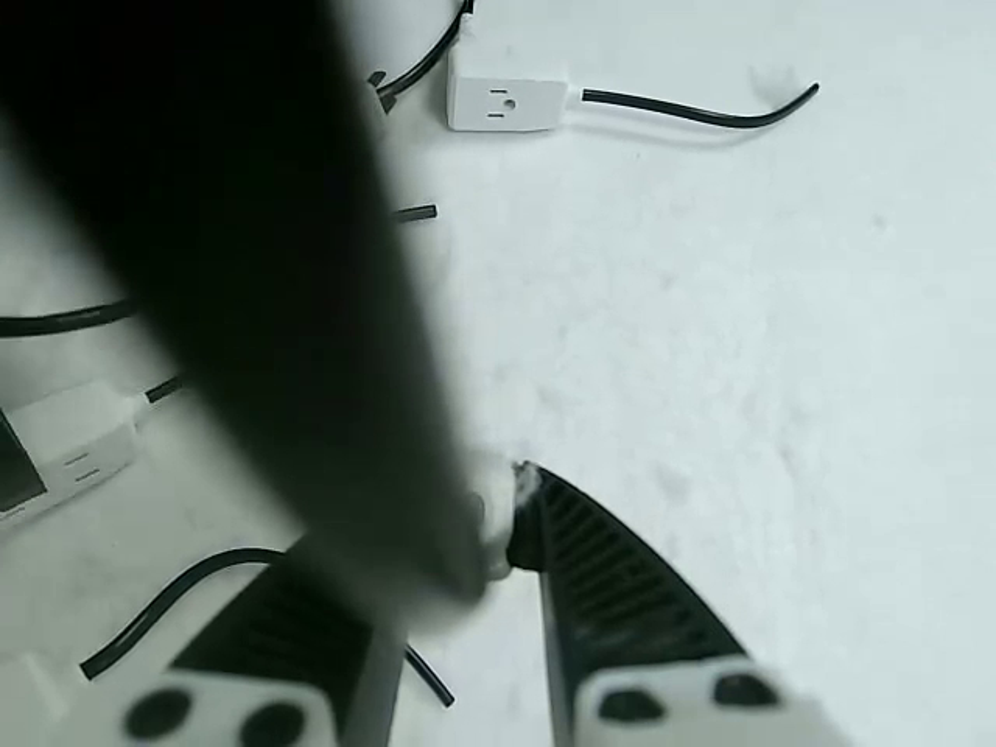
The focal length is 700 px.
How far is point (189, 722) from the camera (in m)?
0.071
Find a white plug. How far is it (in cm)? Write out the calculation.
Location: (506, 86)
Endpoints: (450, 66), (565, 66)
Apparent size = 565 - 450 = 115 px
True size ~ 5.0 cm
Distance from the camera = focal length * true size / apparent size = 700 * 5.0 / 115 = 30.4 cm
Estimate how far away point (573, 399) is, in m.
0.254
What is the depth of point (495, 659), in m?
0.216
